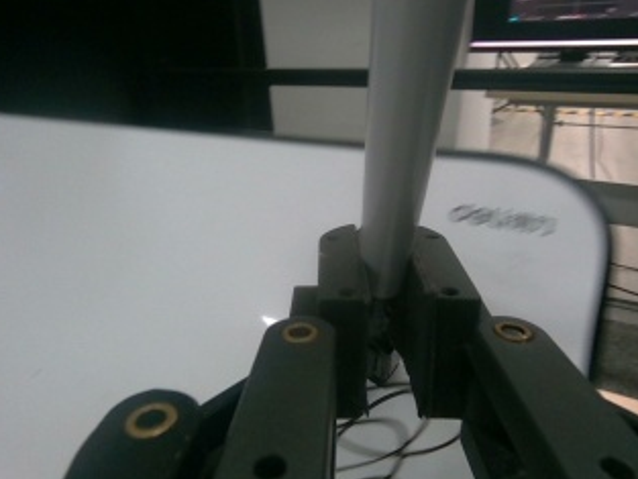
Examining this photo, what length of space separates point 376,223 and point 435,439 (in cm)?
6.7

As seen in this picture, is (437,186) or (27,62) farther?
(27,62)

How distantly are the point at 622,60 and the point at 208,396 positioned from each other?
160.8 cm

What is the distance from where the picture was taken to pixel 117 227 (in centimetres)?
20.0

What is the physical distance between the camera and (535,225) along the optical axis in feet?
0.418

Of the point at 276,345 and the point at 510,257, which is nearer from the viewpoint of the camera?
the point at 276,345

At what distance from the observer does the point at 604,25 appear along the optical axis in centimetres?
125.0

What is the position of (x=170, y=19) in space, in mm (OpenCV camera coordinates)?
(-457, -679, 1379)

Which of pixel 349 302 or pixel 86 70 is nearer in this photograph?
pixel 349 302

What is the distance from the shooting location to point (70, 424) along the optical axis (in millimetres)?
164

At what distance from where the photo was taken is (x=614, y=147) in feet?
7.669

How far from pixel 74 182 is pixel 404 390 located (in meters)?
0.199

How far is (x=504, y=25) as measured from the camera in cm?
138.7

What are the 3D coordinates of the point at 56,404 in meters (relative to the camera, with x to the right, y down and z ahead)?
(-0.099, 0.062, 0.171)

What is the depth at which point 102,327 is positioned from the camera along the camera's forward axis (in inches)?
7.02

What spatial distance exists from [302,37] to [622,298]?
4.893 ft

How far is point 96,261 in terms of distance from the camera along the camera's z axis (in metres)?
0.196

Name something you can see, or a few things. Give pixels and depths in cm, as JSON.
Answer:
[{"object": "pale grey marker", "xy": [406, 125], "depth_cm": 6.8}]
